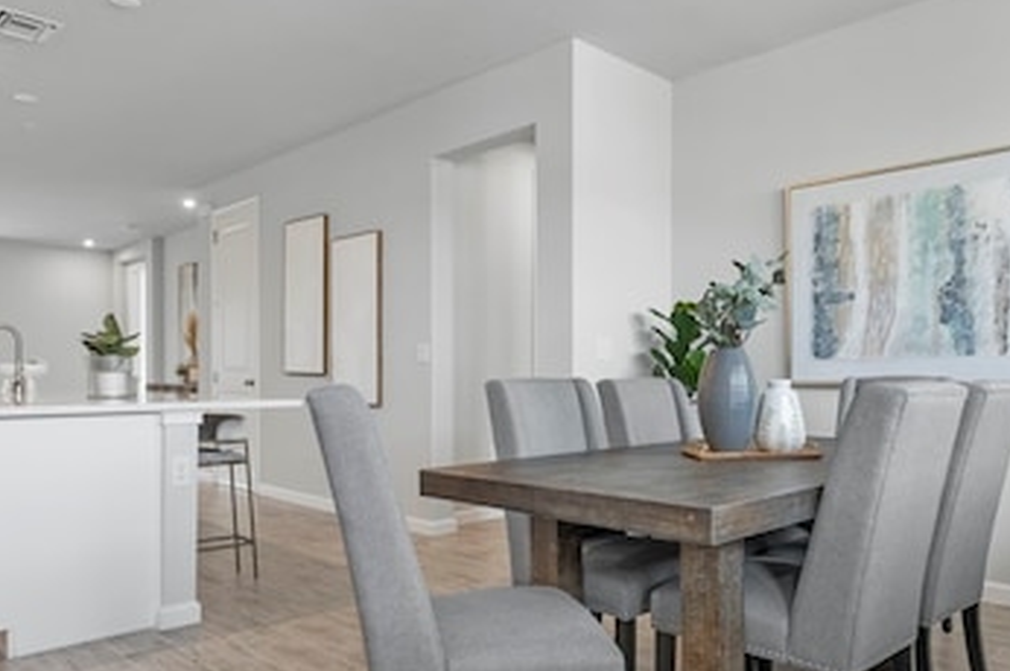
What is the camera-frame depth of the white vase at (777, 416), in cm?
243.9
